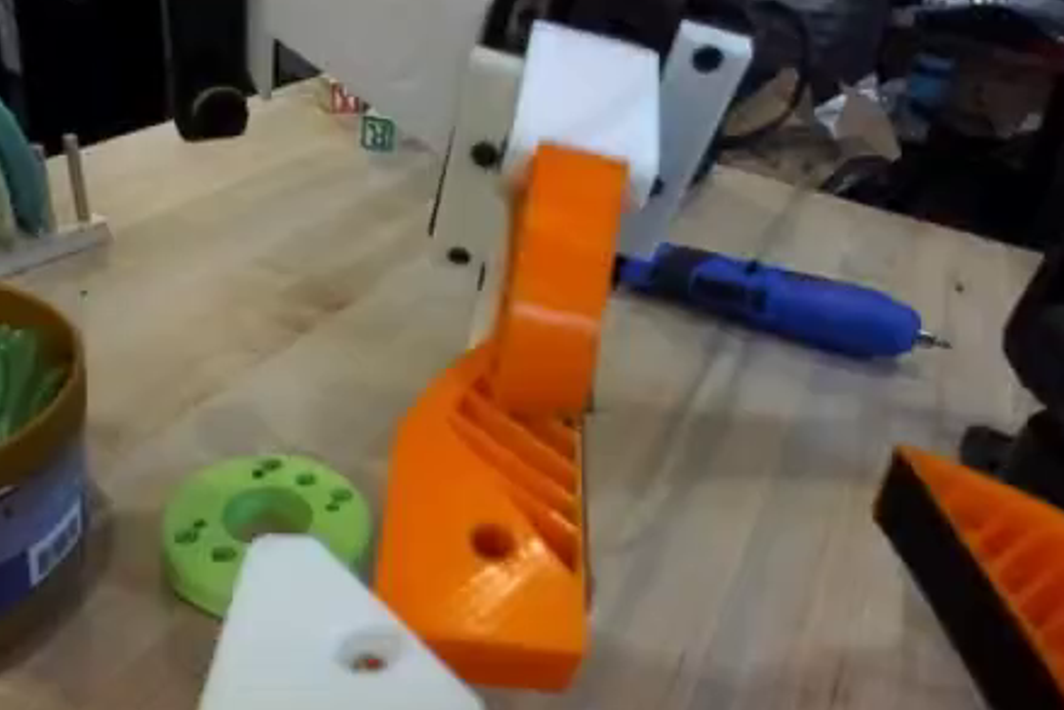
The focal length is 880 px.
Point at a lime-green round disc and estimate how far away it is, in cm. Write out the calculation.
Location: (277, 493)
Edge pixels: (166, 554), (361, 496)
Apparent size = sqrt((361 - 166)**2 + (554 - 496)**2) = 203 px
Actual size ~ 8.5 cm
Depth = focal length * actual size / apparent size = 880 * 8.5 / 203 = 36.8 cm
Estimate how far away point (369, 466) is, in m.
0.445
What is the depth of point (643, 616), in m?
0.387
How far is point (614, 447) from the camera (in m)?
0.488
